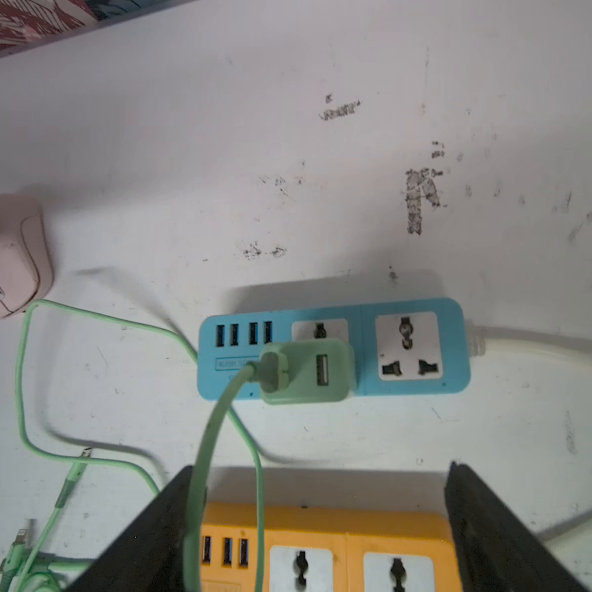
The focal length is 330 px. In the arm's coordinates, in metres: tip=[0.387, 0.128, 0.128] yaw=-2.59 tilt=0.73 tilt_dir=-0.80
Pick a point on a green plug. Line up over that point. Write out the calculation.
Green plug: pixel (303, 371)
Spot straight below the gripper: (362, 429)
Error right in the picture ≈ -0.019 m
Error up in the picture ≈ 0.030 m
Picture right, in the arm's axes = (cos(yaw), sin(yaw)) = (cos(-2.59), sin(-2.59)) = (-0.852, -0.524)
Picture up, in the arm's axes = (-sin(yaw), cos(yaw)) = (0.524, -0.852)
Move = error right × picture right + error up × picture up = -0.019 × (-0.852, -0.524) + 0.030 × (0.524, -0.852) = (0.032, -0.016) m
Goal = tip + move = (0.387, 0.128) + (0.032, -0.016) = (0.419, 0.112) m
Distance to move = √(0.032² + (-0.016)²) = 0.036 m
Lined up before moving (within 0.02 m)? 0.036 ≥ 0.02, so no
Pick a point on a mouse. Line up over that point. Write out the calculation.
Mouse: pixel (4, 262)
Spot straight below the gripper: (362, 429)
Error right in the picture ≈ -0.272 m
Error up in the picture ≈ 0.107 m
Picture right, in the arm's axes = (cos(yaw), sin(yaw)) = (cos(-2.59), sin(-2.59)) = (-0.852, -0.524)
Picture up, in the arm's axes = (-sin(yaw), cos(yaw)) = (0.524, -0.852)
Move = error right × picture right + error up × picture up = -0.272 × (-0.852, -0.524) + 0.107 × (0.524, -0.852) = (0.288, 0.051) m
Goal = tip + move = (0.387, 0.128) + (0.288, 0.051) = (0.675, 0.179) m
Distance to move = √(0.288² + 0.051²) = 0.292 m
Lined up before moving (within 0.02 m)? 0.292 ≥ 0.02, so no
